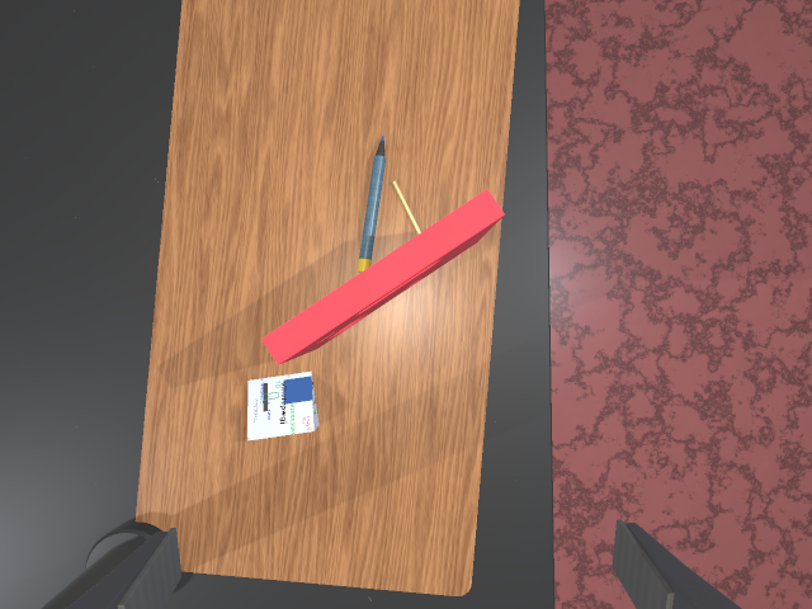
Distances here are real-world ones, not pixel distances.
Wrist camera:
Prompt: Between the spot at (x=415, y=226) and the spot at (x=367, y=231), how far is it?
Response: approximately 52 millimetres

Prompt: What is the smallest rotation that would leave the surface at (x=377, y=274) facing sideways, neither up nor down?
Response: approximately 90 deg

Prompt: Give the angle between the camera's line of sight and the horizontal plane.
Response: approximately 89 deg

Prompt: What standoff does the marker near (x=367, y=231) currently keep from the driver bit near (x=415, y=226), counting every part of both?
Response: approximately 10 millimetres

